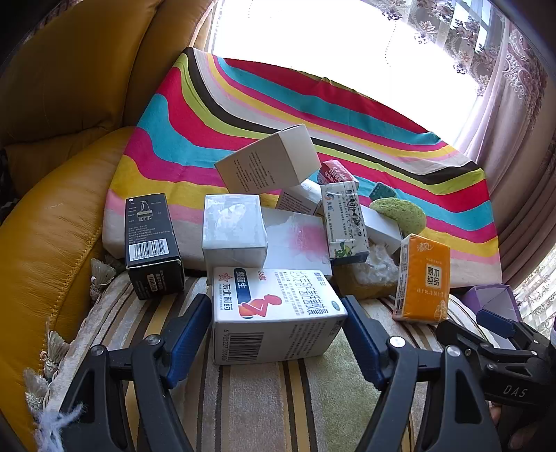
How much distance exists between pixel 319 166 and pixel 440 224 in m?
0.335

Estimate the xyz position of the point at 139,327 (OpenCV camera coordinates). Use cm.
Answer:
(-8.5, 5.5, 10.8)

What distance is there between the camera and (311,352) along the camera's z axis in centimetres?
11.0

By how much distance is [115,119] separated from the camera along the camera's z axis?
27.4 centimetres

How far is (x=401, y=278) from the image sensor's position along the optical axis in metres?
0.161

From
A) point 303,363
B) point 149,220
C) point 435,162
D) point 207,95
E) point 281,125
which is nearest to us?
point 303,363

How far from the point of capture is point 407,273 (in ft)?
0.493

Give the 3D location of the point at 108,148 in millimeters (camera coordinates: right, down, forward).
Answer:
(-250, -138, 231)

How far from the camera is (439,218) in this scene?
0.371 m

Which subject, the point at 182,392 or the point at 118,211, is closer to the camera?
the point at 182,392

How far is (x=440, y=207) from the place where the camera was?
0.419 metres

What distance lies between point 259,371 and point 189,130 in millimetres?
355

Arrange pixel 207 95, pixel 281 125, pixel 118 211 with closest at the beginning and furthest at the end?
pixel 118 211, pixel 207 95, pixel 281 125

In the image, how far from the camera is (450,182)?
0.466 meters

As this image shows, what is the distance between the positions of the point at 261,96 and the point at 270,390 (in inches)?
24.62

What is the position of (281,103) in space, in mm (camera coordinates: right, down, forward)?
(22, -394, 527)

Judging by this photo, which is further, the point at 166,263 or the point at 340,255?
the point at 340,255

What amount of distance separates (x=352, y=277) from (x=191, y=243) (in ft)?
0.486

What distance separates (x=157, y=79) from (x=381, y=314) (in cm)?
48.0

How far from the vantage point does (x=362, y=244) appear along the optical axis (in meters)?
0.160

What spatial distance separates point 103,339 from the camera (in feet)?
0.306

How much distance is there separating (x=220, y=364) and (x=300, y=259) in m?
0.097

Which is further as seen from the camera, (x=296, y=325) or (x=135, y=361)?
(x=296, y=325)
